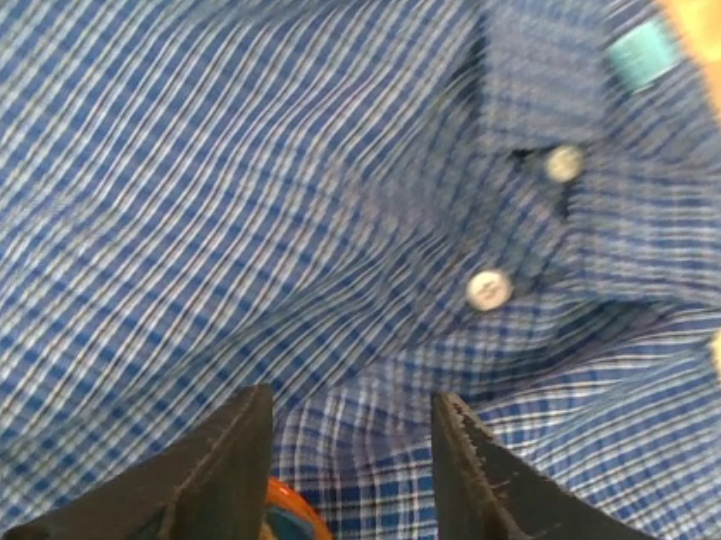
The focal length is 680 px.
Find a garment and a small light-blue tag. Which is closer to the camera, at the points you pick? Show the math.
Garment: pixel (181, 140), depth ~ 20.0 cm
Small light-blue tag: pixel (645, 50), depth ~ 24.0 cm
Compare the depths: 20.0 < 24.0
Answer: garment
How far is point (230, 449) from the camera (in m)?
0.104
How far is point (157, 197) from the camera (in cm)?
19.7
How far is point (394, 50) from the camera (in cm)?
21.3
